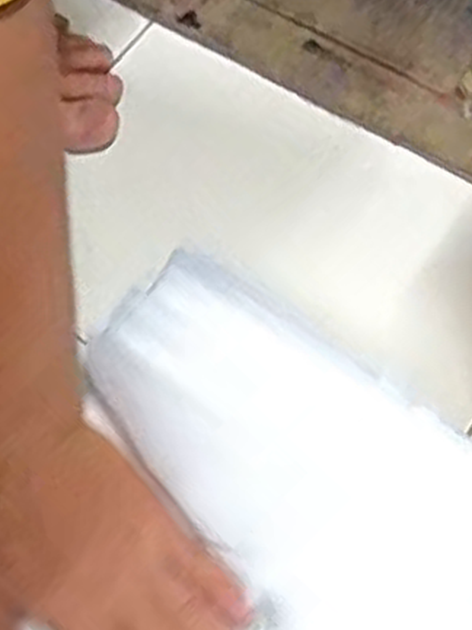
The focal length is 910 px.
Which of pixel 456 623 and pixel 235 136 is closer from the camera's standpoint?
pixel 456 623

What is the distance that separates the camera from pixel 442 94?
57.1 cm

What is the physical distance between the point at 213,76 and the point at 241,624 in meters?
0.342

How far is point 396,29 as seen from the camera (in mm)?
591

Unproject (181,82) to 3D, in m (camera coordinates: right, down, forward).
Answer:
(-0.035, -0.148, 0.589)

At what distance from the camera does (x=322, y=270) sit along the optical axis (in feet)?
1.886

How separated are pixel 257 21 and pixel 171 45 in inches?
2.27

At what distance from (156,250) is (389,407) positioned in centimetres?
22.9

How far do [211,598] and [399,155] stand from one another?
29.2cm

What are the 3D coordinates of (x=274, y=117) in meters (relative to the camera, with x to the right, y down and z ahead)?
(0.024, -0.123, 0.576)

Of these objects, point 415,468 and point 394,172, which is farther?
point 394,172

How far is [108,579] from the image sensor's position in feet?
1.312

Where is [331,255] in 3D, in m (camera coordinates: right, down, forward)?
(0.060, -0.037, 0.573)

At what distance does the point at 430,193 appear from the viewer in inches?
21.81

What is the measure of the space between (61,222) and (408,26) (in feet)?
1.036

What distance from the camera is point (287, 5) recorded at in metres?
0.601

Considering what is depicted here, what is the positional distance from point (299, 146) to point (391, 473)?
24.7 cm

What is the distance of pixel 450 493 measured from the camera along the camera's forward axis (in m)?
0.397

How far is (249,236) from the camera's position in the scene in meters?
0.584

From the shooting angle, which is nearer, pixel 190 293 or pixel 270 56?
pixel 190 293

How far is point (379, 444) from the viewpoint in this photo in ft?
1.340
